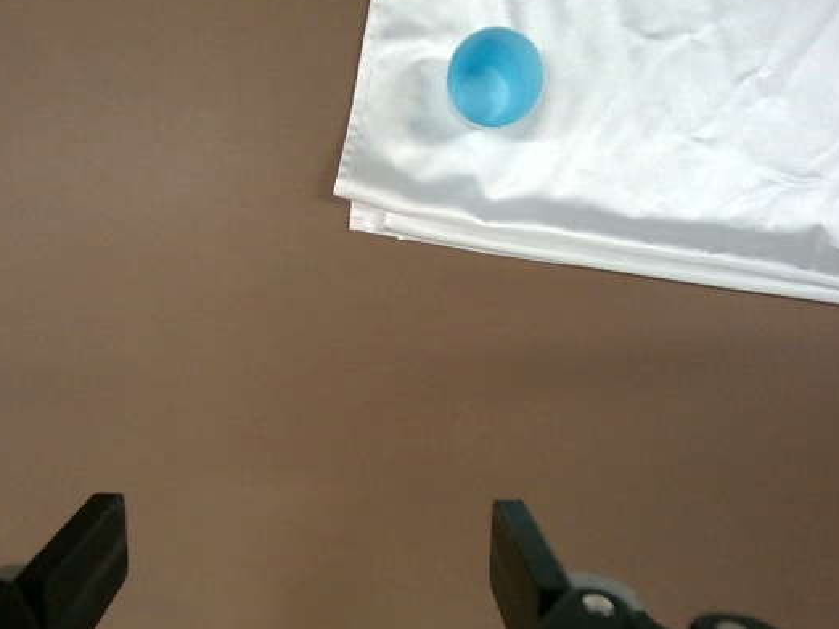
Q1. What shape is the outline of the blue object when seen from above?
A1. Round

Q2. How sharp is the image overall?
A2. Slightly soft and grainy

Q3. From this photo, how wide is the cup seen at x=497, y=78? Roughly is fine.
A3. 8 centimetres

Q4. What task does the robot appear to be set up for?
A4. The open gripper seems to be getting ready to handle the blue cup or the white cloth it rests on.

